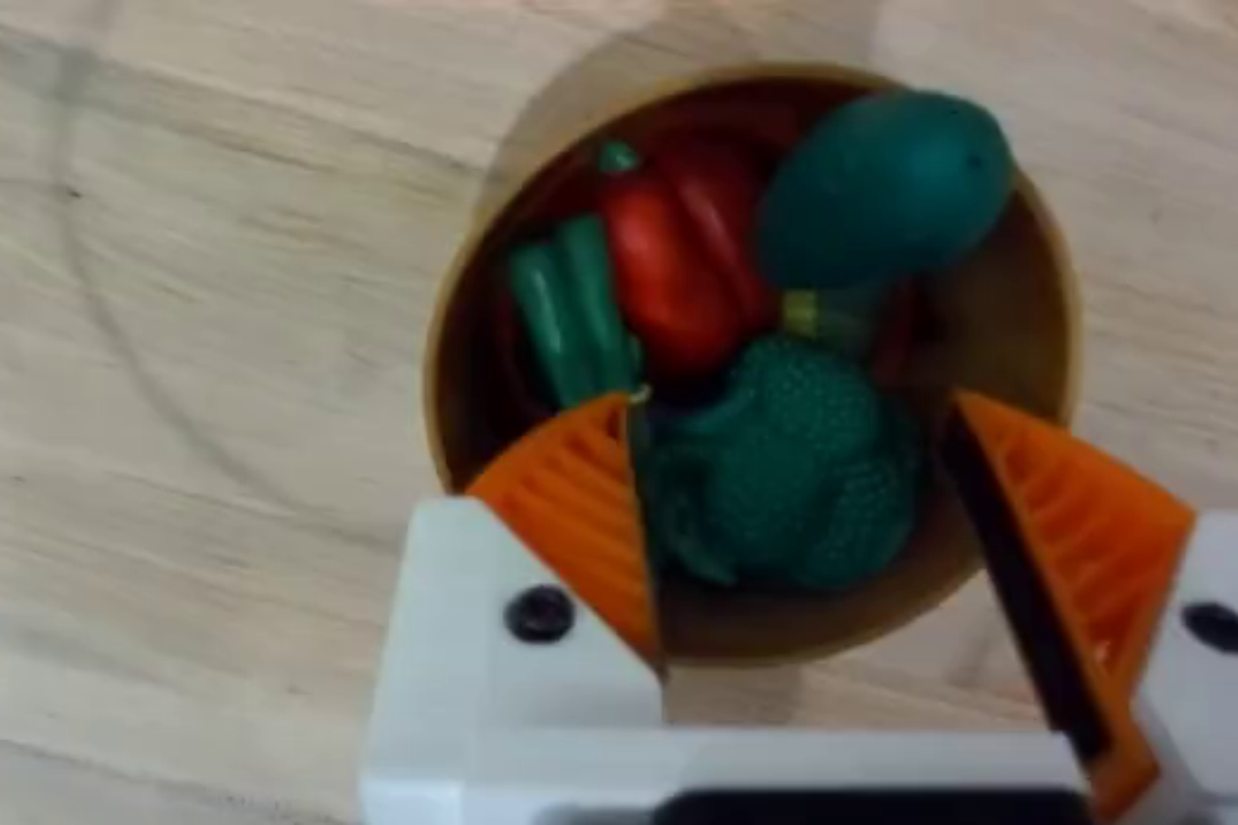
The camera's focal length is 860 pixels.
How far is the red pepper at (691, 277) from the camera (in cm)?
19.6
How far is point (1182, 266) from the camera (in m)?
0.265
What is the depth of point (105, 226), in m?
0.271
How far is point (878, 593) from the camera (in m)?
0.199
